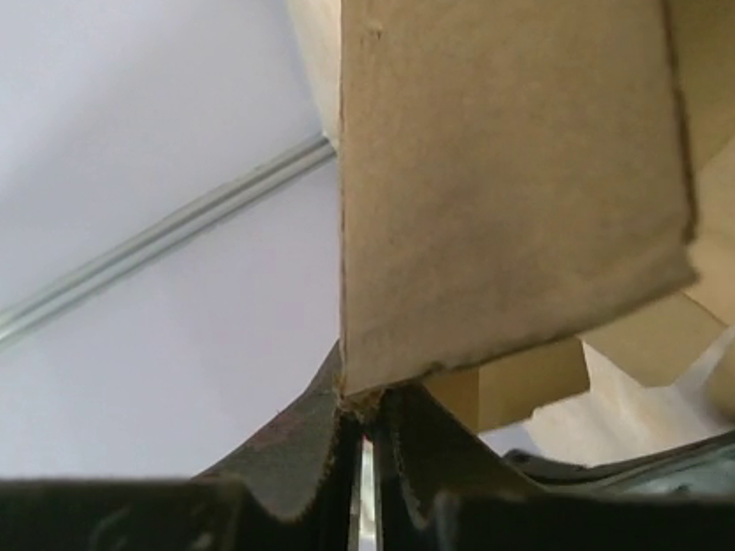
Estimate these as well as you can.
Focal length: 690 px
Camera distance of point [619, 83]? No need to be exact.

About 6 centimeters

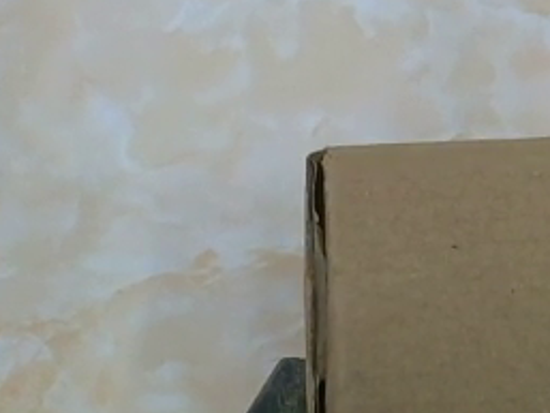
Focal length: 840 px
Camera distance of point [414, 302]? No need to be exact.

About 11 centimeters

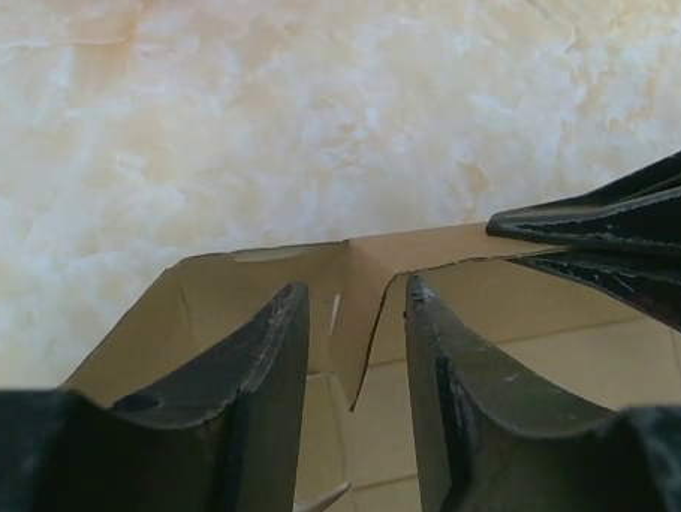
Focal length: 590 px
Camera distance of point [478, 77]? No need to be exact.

About 35 centimeters

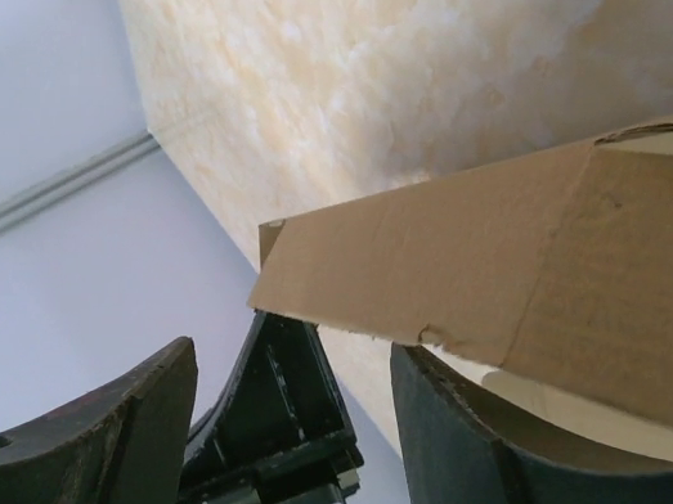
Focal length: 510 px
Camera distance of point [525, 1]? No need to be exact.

About 21 centimeters

